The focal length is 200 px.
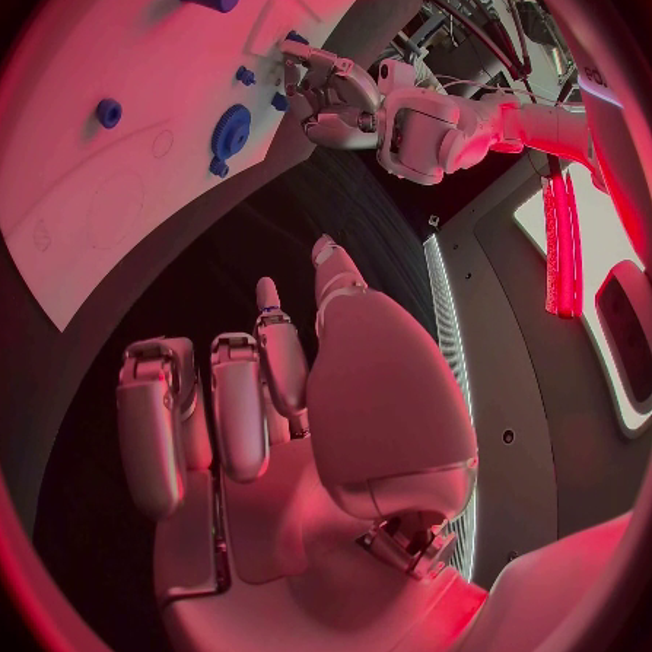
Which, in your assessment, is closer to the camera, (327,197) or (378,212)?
(327,197)

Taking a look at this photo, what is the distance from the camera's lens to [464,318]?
145.4 centimetres

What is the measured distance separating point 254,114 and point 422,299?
5.976 ft

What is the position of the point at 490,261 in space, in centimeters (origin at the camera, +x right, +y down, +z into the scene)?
(156.8, -47.9, 144.4)

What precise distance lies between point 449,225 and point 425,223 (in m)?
0.345

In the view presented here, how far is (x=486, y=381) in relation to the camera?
1.086 meters

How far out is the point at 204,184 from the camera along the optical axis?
0.204m

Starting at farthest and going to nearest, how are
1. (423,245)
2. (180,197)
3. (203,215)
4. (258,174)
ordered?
(423,245)
(258,174)
(203,215)
(180,197)

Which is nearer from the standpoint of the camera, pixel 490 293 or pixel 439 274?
pixel 490 293

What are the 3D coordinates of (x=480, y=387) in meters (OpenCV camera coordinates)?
(1.080, 0.345, 1.101)

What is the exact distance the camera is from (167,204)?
0.518 feet

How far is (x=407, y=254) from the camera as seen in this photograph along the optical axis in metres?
1.877

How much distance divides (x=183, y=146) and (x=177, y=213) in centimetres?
9.2

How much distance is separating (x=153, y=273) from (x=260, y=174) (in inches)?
11.27

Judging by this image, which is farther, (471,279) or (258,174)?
(471,279)

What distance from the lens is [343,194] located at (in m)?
1.408

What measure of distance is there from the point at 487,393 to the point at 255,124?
157.7 cm

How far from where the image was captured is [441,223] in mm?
2193

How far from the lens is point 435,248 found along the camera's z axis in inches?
84.68

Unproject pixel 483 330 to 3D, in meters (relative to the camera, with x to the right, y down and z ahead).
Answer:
(1.245, 0.032, 1.263)

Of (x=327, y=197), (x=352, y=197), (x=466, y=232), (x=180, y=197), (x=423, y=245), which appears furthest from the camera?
(x=423, y=245)

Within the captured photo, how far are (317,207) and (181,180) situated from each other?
1021 millimetres

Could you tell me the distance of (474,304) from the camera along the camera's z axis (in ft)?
4.671
